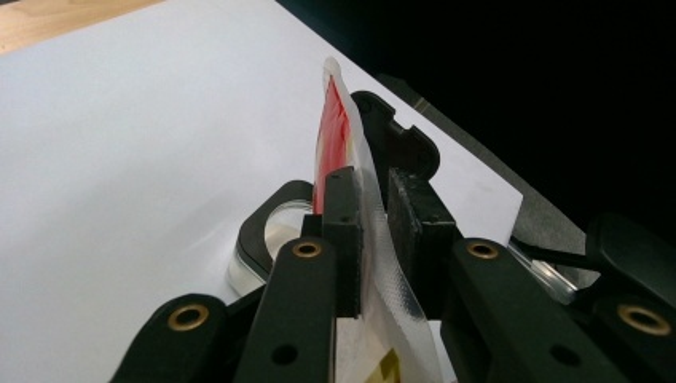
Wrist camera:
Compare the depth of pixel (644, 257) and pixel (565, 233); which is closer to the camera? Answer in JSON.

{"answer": "pixel (644, 257)"}

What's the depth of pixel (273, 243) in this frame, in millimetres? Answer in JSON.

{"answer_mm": 235}

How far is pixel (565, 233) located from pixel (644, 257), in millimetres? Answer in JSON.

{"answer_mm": 1374}

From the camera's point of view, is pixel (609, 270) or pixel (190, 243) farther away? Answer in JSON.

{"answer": "pixel (609, 270)"}

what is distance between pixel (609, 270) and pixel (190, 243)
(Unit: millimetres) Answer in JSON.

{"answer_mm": 391}

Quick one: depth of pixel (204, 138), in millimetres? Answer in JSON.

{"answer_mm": 338}

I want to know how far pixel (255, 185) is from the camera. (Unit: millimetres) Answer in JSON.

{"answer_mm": 332}

